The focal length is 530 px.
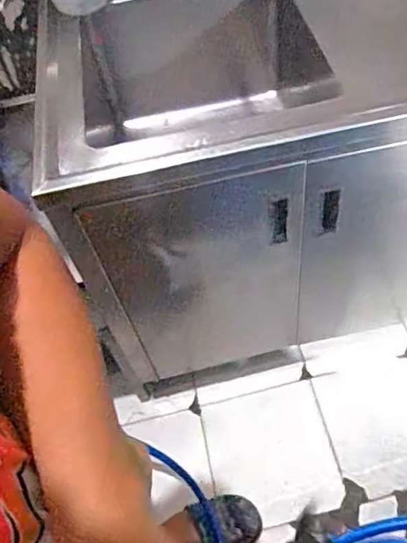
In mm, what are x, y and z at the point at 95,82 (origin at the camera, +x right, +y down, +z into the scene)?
(-235, -411, 1099)

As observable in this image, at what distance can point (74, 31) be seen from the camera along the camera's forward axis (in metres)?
1.007

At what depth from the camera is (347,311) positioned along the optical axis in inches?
50.42

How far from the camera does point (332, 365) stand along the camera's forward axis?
56.51 inches

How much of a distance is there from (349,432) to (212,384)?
0.360 m

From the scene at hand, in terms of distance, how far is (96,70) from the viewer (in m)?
1.074

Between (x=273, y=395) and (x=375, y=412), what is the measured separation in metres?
0.253

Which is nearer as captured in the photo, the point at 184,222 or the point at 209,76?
the point at 184,222

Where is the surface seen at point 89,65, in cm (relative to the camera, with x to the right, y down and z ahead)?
(-24.3, -43.7, 107.0)

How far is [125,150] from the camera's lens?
751mm

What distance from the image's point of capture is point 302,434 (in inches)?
53.60

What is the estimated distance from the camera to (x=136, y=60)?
1.058 meters

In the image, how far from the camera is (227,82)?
44.52 inches

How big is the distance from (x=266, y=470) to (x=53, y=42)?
1.086 m

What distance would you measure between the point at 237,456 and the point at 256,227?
0.700m

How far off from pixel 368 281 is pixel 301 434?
42.7 cm

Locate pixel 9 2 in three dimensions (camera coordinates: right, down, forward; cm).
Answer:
(-40.4, -55.8, 103.1)

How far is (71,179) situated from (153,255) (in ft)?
0.748

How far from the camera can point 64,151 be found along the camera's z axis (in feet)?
2.494
